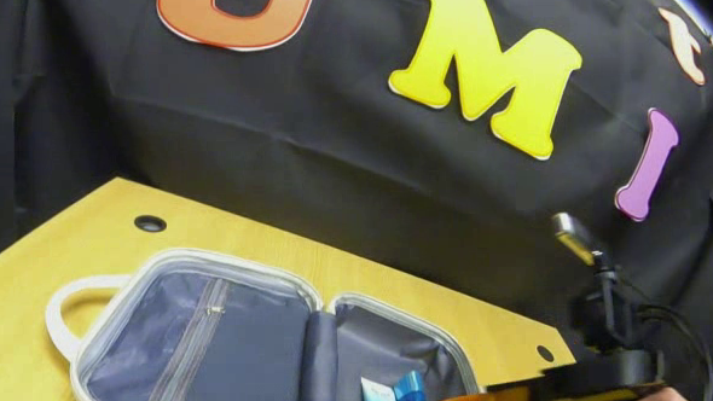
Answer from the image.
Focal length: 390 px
From where the camera stands, is the surface at [131, 302] or the surface at [487, 256] closer?
A) the surface at [487, 256]
B) the surface at [131, 302]
Answer: B) the surface at [131, 302]
Tell me which of the surface at [163, 283] and the surface at [363, 189] sits nearer to the lens.
A) the surface at [163, 283]
B) the surface at [363, 189]
Answer: A) the surface at [163, 283]
Which is nearest the camera out of the surface at [375, 209] and the surface at [192, 58]?
A) the surface at [192, 58]
B) the surface at [375, 209]
Answer: A) the surface at [192, 58]
From where this photo was taken, how far away is the surface at [135, 3]?
A) 20 inches
B) 12 inches
Answer: A) 20 inches
How far is the surface at [487, 256] away from the surface at [192, 58]?
A) 27 inches
B) 13 inches
Answer: A) 27 inches
